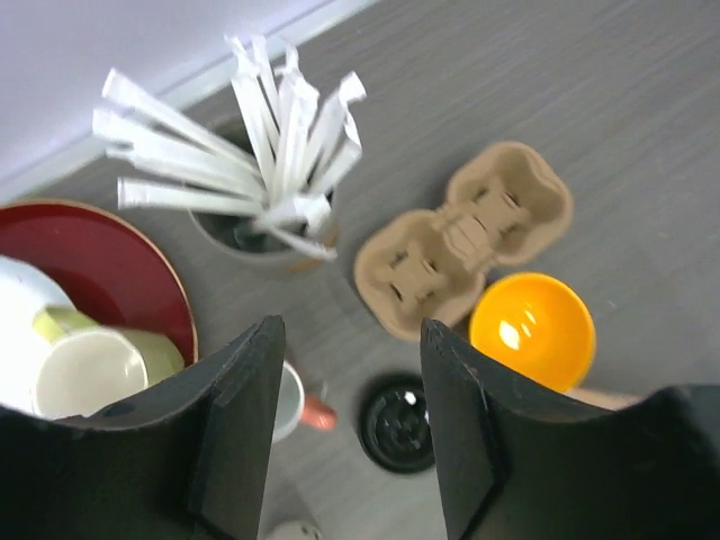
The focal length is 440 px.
Question: Tell me the distance between the camera and the brown pulp two-cup carrier at x=467, y=242. Tell me briefly.
Answer: Around 39.8 cm.

Question: Which of these is closer to the viewer: pixel x=83, y=370 or the small orange bowl at x=531, y=329? Tell me briefly.
Answer: Pixel x=83, y=370.

Question: How far is the small orange bowl at x=531, y=329 from the brown pulp two-cup carrier at x=467, y=242? Tell me briefly.
Answer: About 10.7 cm.

Question: If you measured from the camera, would pixel x=486, y=258 or pixel x=473, y=46 be closer? Answer in a sentence.
Answer: That would be pixel x=486, y=258.

